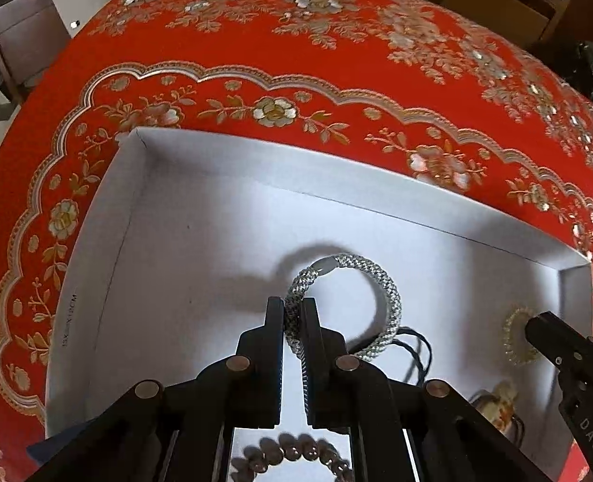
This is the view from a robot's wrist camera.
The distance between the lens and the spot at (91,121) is 0.164 m.
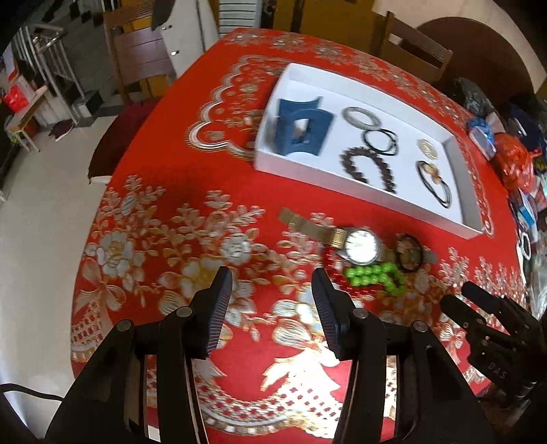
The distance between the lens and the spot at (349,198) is 0.214 m.
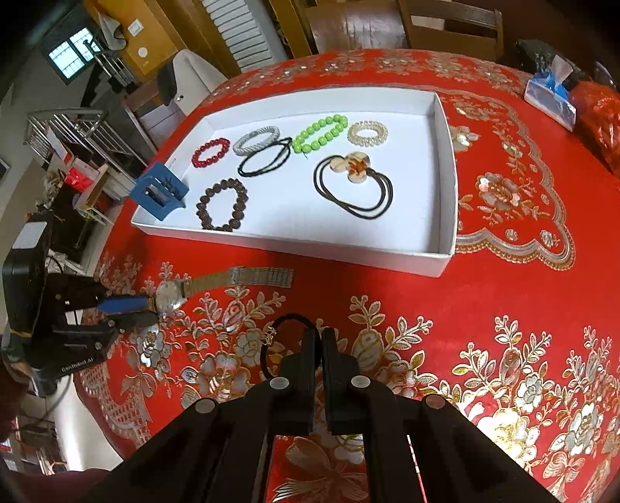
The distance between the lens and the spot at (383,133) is 0.205 m.
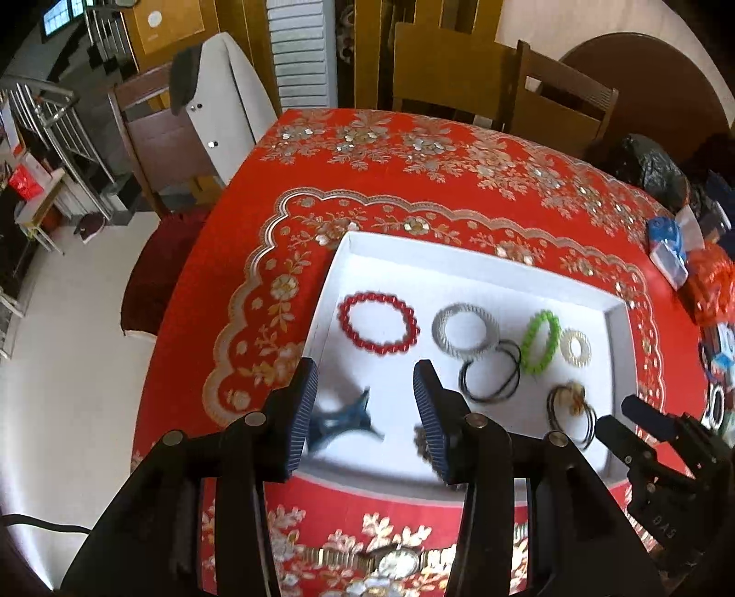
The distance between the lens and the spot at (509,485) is 0.050 m.
